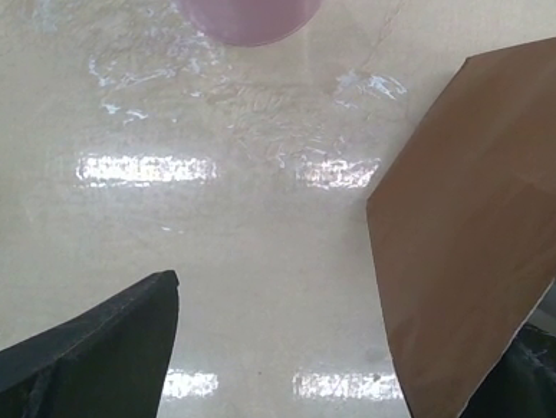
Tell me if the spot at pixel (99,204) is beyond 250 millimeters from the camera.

Yes.

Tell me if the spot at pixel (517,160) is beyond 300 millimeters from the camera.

No.

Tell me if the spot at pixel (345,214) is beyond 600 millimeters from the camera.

No.

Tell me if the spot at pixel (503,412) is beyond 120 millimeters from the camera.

No.

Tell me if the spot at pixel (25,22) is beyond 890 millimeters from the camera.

No.

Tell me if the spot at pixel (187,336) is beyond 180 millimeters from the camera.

Yes.

